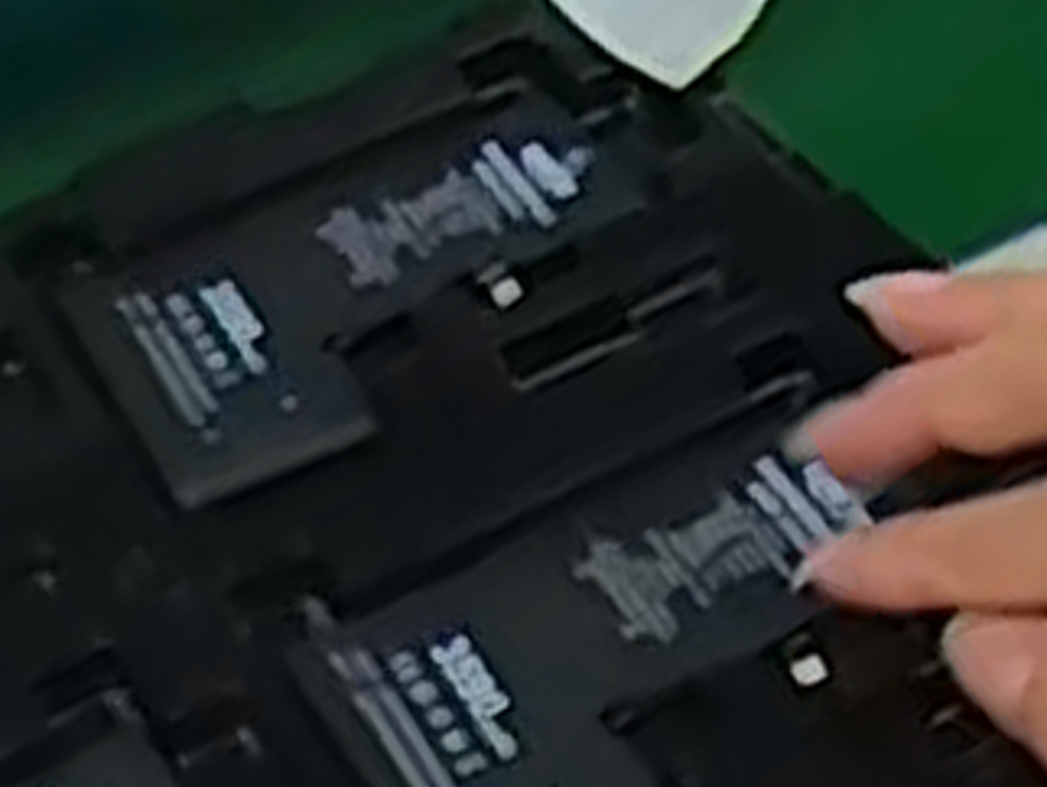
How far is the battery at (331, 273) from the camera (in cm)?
44.8
